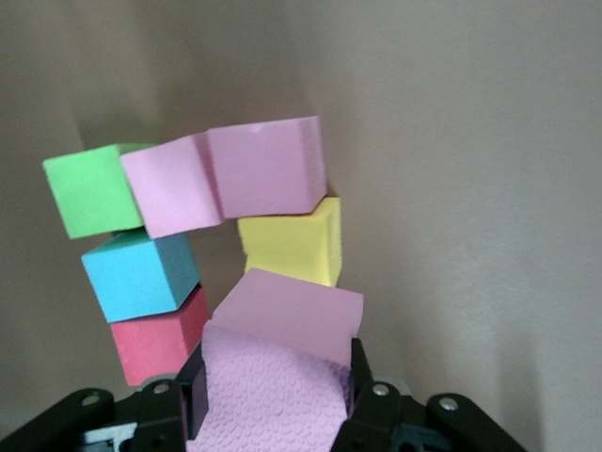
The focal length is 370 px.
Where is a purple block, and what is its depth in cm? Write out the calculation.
Pixel: (308, 317)
Edge pixels: (231, 292), (357, 331)
Size in pixels = sqrt((357 - 231)^2 + (331 - 292)^2) = 132 px
Physical size: about 5.5 cm
Distance from the camera = focal length * physical size / size in pixels = 370 * 5.5 / 132 = 15.4 cm
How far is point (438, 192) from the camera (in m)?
0.269
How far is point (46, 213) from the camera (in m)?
0.351
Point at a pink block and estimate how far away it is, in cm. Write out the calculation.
Pixel: (270, 173)
Edge pixels: (262, 122), (273, 214)
Size in pixels = sqrt((273 - 262)^2 + (214 - 122)^2) = 93 px
Physical size: about 5.8 cm
Distance from the camera = focal length * physical size / size in pixels = 370 * 5.8 / 93 = 23.1 cm
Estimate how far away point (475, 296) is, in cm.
28.7
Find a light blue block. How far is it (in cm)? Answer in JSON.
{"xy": [141, 275], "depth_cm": 27.5}
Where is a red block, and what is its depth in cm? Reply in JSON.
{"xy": [155, 344], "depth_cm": 29.2}
